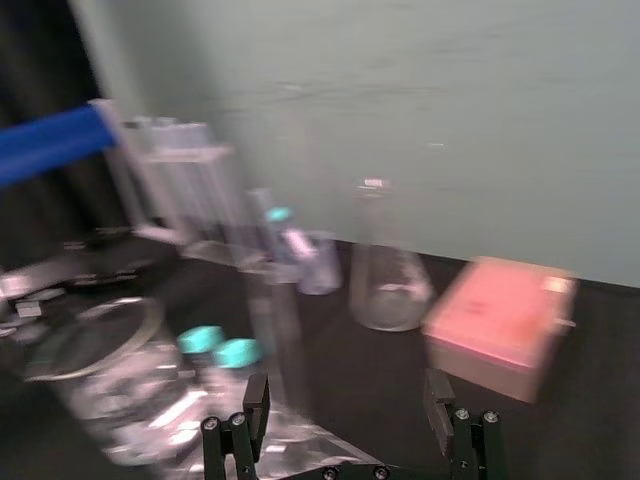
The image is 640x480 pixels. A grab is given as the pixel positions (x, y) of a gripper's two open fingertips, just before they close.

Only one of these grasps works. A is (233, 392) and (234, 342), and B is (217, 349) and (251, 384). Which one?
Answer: A

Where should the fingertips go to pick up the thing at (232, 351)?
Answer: [[210, 370], [264, 348]]

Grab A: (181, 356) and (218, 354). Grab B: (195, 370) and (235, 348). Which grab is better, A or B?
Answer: A

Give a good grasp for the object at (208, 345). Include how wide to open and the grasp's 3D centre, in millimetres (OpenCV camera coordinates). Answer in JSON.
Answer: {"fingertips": [[180, 355], [224, 337]], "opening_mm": 45, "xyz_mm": [-122, 101, 398]}

